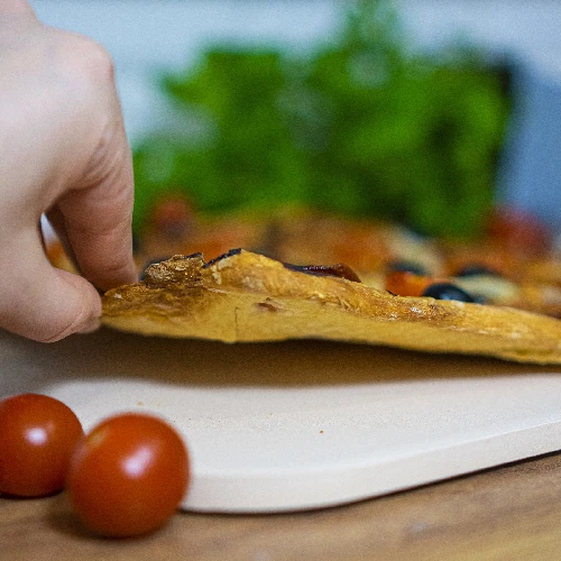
Input: Measure how far the cherry tomato located at (x=128, y=475) and point (x=82, y=112) are from each other. (Unit: m) Just the number.
Output: 0.081
Input: Compute the depth of the cherry tomato located at (x=128, y=475) in camera coordinates. (Unit: m) Just the number.
Output: 0.263
Input: I wonder if point (x=500, y=384) is further away from the camera than point (x=30, y=249). Write 1 for yes and 0 for no.
Output: 1
Input: how far is it point (x=476, y=325) to point (x=500, y=384)
(Unit: m) Just the number.
Output: 0.022
